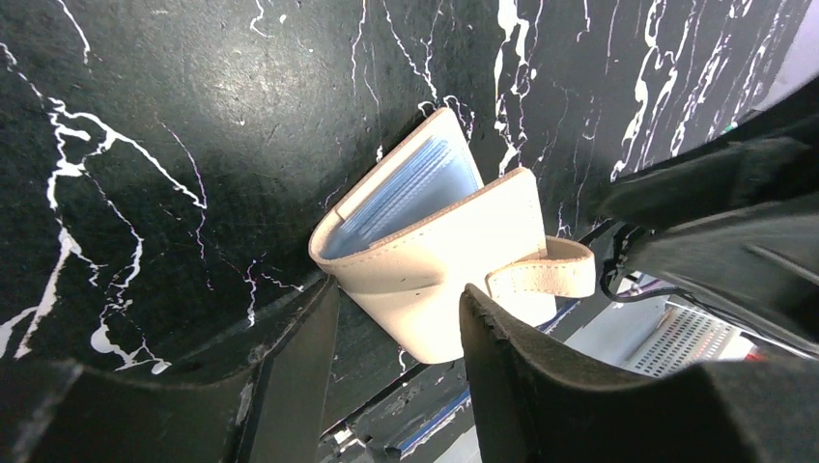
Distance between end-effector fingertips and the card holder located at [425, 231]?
26 mm
